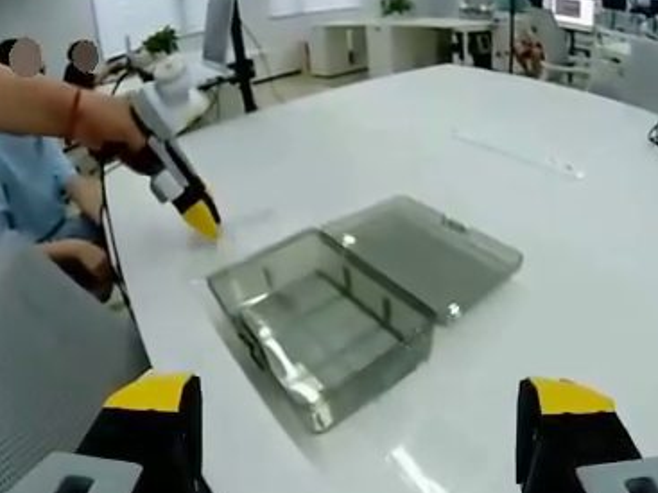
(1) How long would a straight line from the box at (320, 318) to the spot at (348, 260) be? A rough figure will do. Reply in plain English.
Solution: Approximately 0.06 m.
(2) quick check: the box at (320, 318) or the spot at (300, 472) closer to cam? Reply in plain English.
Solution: Pretty sure it's the spot at (300, 472).
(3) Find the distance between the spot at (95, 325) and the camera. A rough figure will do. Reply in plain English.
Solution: Its depth is about 0.29 m.
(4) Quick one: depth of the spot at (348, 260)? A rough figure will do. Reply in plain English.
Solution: It's 0.33 m away.
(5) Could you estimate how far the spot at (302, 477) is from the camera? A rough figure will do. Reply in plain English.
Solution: Maybe 0.21 m.
